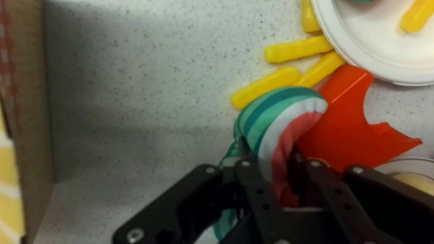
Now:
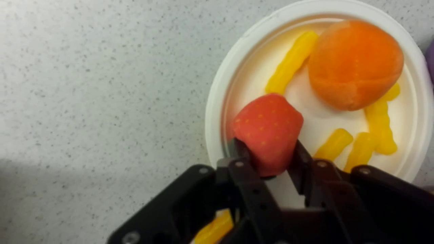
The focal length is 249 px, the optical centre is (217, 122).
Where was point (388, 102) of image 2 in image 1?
out of view
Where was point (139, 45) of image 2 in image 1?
out of view
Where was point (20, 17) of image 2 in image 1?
out of view
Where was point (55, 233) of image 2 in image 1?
[139, 88]
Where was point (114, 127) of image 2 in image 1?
out of view
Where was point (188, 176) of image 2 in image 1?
on the gripper
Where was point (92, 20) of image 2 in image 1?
out of view
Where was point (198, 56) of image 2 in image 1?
out of view
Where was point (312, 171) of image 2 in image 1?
on the gripper
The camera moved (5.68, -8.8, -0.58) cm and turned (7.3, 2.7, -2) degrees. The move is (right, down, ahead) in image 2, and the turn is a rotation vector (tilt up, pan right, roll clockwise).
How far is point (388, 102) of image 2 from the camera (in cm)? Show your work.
Match in image 1: out of view, so can't triangulate
Depth: about 19.0 cm
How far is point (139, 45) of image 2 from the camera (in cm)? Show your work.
Match in image 1: out of view, so can't triangulate
Depth: about 17.4 cm
